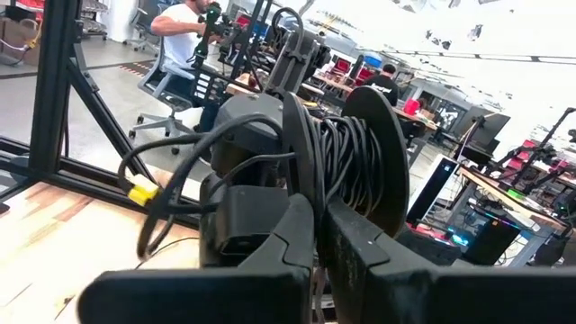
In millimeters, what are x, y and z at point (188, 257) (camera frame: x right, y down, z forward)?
(-169, 168, 500)

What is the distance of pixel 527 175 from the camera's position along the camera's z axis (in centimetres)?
334.2

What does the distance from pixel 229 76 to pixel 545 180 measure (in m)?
3.459

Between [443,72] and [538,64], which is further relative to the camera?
[443,72]

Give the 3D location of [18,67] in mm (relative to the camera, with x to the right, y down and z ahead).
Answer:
(-2533, -880, 2725)

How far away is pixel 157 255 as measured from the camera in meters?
0.481

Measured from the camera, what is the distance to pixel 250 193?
0.622 ft

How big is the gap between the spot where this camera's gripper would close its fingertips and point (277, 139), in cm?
12.3

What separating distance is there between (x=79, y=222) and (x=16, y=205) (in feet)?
0.305

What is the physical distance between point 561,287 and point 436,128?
16.206ft

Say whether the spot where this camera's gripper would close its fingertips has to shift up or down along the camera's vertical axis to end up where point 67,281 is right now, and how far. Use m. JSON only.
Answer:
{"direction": "down", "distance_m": 0.142}

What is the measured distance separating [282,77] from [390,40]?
5.081m

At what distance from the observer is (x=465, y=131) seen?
388.9 cm

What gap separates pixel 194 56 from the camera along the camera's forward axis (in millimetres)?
2075

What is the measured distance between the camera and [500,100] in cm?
434.4

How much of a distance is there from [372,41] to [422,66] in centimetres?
91.8

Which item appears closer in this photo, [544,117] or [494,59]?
[544,117]

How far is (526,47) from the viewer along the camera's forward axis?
3987 millimetres

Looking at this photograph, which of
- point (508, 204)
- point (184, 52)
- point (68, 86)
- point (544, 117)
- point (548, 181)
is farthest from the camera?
point (544, 117)

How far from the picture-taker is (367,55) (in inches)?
191.15

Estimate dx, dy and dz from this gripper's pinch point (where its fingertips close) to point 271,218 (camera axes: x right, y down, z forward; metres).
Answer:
(-0.020, 0.018, 0.076)

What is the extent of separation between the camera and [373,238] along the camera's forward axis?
0.070m

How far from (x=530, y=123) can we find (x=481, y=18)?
5.556 feet

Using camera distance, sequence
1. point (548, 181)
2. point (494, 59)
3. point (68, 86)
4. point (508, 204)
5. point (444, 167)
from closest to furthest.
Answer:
point (68, 86) < point (444, 167) < point (508, 204) < point (548, 181) < point (494, 59)

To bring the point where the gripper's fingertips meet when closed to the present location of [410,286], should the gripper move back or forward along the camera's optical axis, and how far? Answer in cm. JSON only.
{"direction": "back", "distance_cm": 6.6}

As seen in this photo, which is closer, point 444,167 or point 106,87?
point 444,167

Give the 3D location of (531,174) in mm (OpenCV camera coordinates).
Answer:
(2836, 160, 3342)
